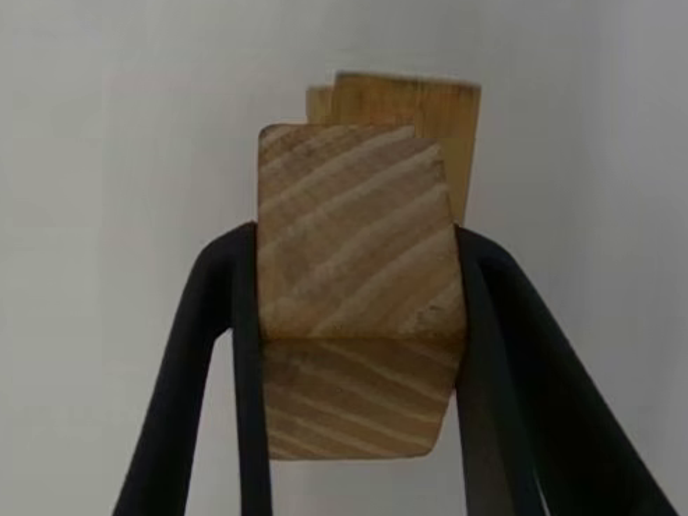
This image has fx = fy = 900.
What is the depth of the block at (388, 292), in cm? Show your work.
Physical size ≈ 2.4 cm
Endpoints: (257, 292), (462, 292)
Size in the image = 462 - 257 = 205 px
Distance from the camera = focal length * physical size / size in the image = 900 * 2.4 / 205 = 10.5 cm
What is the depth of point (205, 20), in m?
0.22
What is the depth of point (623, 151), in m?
0.23
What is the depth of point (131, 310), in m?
0.23
